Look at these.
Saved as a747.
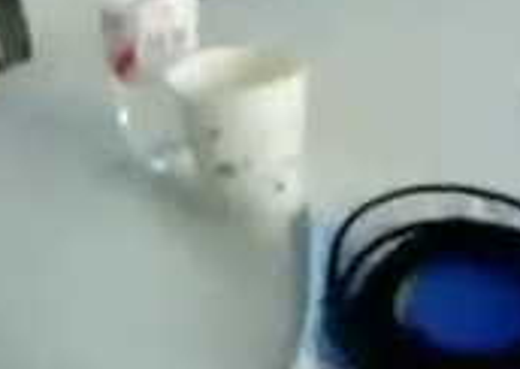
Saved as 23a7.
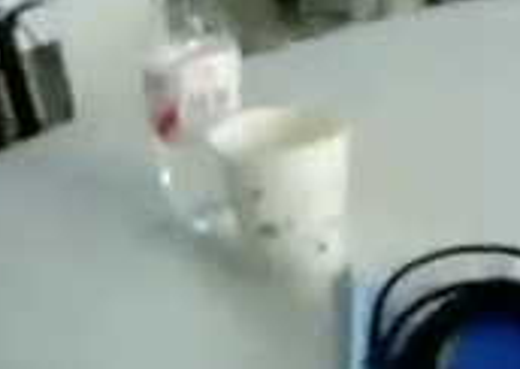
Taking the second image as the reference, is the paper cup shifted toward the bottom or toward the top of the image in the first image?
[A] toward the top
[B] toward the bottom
A
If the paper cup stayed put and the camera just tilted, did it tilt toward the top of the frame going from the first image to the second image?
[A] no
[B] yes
B
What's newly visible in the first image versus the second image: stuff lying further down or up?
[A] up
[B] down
B
